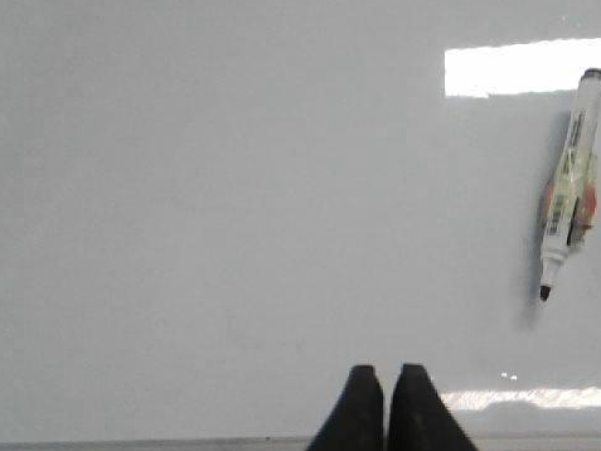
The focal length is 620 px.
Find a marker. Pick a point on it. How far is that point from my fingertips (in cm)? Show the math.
Where the fingertips would meet: pixel (385, 409), depth ≈ 11.6 cm
Marker: pixel (570, 198), depth ≈ 33.7 cm
Forward = object depth - fingertip depth = 33.7 - 11.6 = 22.1 cm
Right of the fingertips ≈ 9.9 cm
Down from the fingertips ≈ -5.2 cm
Total distance = sqrt(forward^2 + right^2 + down^2) = sqrt(22.1^2 + 9.9^2 + (-5.2)^2) = 24.8 cm
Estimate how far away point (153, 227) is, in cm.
35.9
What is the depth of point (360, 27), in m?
0.401
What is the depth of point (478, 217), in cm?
36.0
